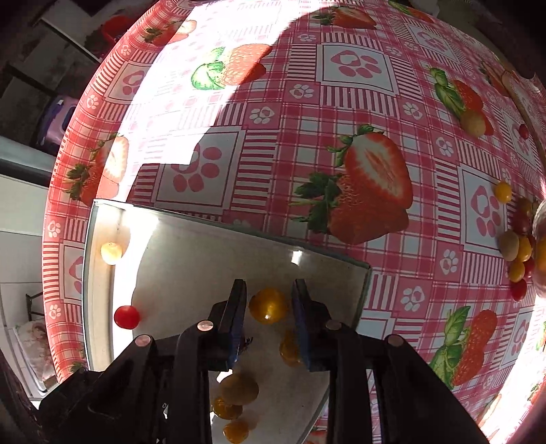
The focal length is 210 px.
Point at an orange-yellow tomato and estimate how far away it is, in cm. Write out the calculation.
Location: (268, 305)
Endpoints: (251, 314), (285, 298)
Size in pixels = sqrt((285 - 251)**2 + (314 - 298)**2) = 38 px
True size ~ 2.2 cm
Depth = focal length * true size / size in pixels = 210 * 2.2 / 38 = 12.2 cm
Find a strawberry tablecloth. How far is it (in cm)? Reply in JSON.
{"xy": [358, 102], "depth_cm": 13.3}
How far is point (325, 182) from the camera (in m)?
0.134
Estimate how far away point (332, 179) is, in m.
0.133
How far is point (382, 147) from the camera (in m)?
0.127
